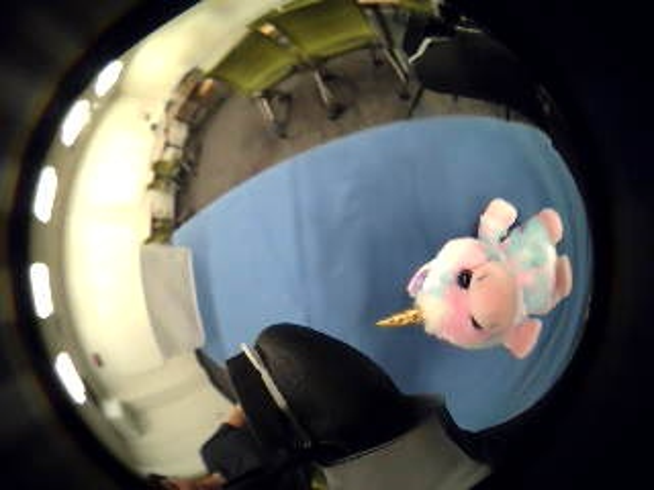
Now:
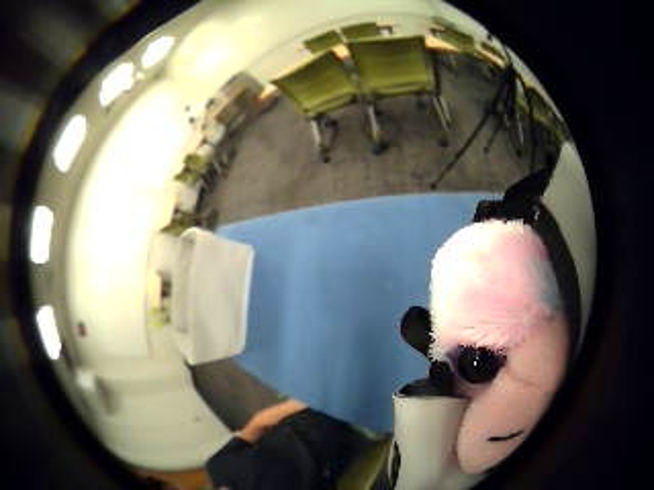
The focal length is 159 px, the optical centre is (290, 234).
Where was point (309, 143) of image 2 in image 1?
[265, 123]
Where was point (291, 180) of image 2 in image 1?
[253, 165]
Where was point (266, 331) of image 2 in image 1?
[212, 325]
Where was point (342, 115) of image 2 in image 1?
[294, 88]
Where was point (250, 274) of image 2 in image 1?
[193, 275]
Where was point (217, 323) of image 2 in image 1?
[173, 323]
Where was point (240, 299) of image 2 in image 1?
[189, 298]
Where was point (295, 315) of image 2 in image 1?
[223, 310]
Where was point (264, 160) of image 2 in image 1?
[227, 150]
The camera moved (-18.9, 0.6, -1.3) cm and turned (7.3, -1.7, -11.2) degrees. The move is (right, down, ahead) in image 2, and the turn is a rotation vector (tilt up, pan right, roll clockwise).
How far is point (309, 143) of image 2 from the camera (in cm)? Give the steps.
Same point in image 1: (265, 123)
Lens distortion: too large to triangulate
Depth ≈ 143.7 cm
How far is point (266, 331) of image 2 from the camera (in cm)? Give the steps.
Same point in image 1: (212, 325)
Lens distortion: too large to triangulate
Depth ≈ 35.2 cm
